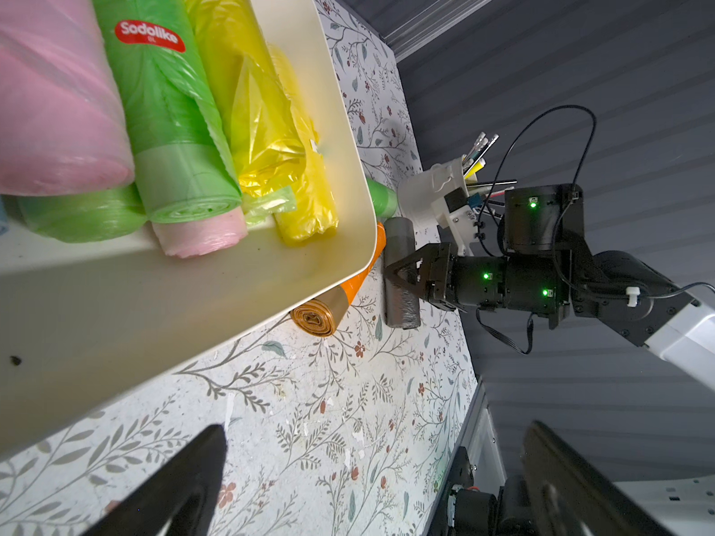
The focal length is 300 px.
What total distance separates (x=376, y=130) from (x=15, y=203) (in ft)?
1.415

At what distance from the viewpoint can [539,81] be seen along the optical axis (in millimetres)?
533

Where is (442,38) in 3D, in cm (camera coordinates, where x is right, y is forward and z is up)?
(17.6, 60.8, 44.0)

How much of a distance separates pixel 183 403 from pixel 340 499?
18.0 centimetres

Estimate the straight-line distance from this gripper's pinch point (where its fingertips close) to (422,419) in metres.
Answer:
0.390

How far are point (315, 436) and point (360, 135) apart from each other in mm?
371

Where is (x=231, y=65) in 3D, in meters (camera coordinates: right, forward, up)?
(-0.065, 0.160, 0.099)

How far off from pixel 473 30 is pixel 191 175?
2.167 ft

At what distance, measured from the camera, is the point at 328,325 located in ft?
0.860

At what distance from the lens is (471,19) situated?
1.885 ft

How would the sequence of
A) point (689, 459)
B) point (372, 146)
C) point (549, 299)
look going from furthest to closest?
1. point (689, 459)
2. point (372, 146)
3. point (549, 299)

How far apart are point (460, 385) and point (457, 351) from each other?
2.37 inches

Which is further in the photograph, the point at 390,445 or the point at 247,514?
the point at 390,445

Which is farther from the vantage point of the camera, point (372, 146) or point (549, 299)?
point (372, 146)

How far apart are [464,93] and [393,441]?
61.1 cm

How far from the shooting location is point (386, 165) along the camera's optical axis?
498 mm

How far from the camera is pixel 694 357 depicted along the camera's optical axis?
23.5cm

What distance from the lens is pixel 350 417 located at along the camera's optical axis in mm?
317

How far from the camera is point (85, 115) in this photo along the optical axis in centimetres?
10.3

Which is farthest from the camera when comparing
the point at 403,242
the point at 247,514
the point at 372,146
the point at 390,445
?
the point at 372,146

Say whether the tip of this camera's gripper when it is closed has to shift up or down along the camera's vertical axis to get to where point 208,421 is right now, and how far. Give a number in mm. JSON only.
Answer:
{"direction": "down", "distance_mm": 46}

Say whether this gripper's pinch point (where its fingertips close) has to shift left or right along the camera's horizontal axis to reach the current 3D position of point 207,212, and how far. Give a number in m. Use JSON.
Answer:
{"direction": "left", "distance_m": 0.086}

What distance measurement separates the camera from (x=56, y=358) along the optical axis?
0.503ft

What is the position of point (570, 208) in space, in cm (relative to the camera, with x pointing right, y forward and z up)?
(19.9, 26.9, 5.1)

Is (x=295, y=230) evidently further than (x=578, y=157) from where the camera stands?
No

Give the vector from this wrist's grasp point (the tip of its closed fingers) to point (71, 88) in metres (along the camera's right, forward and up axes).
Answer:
(-0.096, 0.005, 0.104)

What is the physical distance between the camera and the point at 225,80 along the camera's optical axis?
160 millimetres
